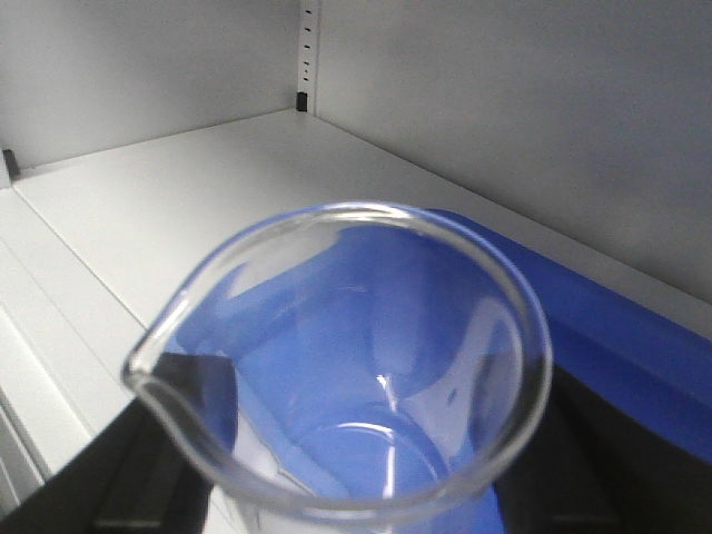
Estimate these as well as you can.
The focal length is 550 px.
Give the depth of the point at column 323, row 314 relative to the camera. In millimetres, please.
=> 130 mm
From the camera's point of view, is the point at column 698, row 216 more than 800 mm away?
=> No
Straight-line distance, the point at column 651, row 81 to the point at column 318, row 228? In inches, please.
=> 15.9 in
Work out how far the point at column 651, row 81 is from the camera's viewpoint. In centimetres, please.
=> 42.2 cm
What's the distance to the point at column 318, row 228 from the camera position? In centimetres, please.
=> 11.5 cm
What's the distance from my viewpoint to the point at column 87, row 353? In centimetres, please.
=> 33.5 cm
